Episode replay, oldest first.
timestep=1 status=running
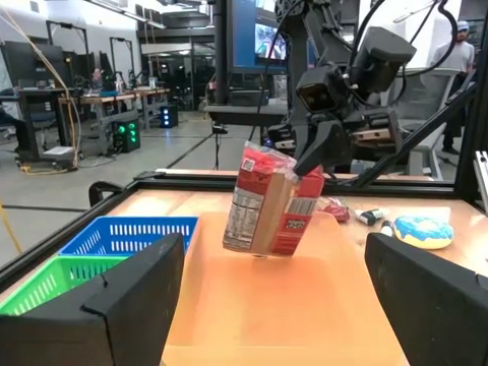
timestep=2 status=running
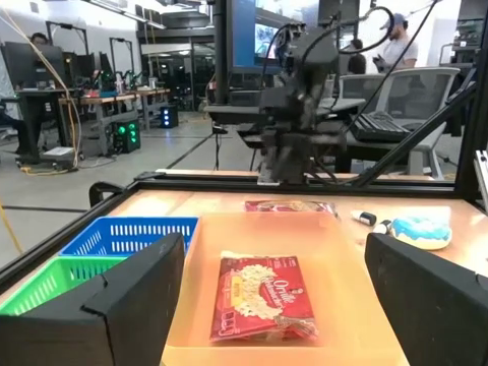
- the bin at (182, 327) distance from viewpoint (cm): 32.5
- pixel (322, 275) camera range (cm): 43.5
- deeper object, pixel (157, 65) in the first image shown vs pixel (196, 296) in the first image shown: pixel (157, 65) in the first image shown
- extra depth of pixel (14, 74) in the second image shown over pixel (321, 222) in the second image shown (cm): 303.0
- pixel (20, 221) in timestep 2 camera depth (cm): 263.3
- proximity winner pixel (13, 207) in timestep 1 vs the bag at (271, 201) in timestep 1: bag at (271, 201) in timestep 1
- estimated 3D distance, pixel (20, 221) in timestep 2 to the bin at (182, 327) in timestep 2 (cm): 290.1
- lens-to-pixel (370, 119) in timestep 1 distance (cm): 37.8
